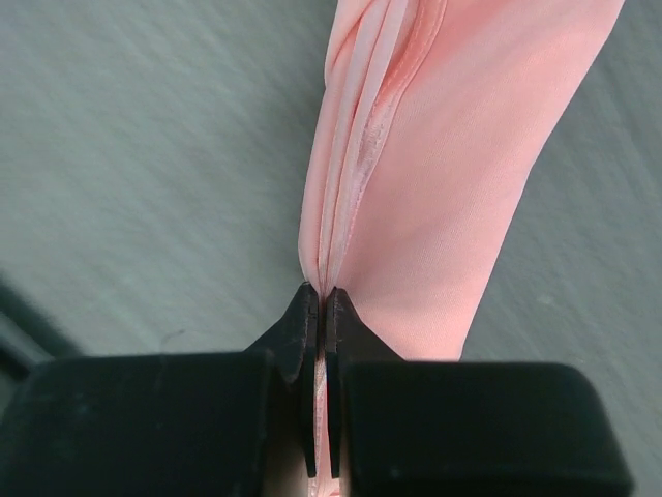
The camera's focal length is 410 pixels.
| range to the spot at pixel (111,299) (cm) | 16.8 |
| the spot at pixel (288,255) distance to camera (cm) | 15.9 |
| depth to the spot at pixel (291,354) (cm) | 8.4 |
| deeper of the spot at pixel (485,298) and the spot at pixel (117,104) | spot at pixel (485,298) |
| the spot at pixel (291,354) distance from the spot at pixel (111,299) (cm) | 11.9 |
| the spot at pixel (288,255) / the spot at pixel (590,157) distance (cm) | 11.5 |
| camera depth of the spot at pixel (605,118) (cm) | 13.7 |
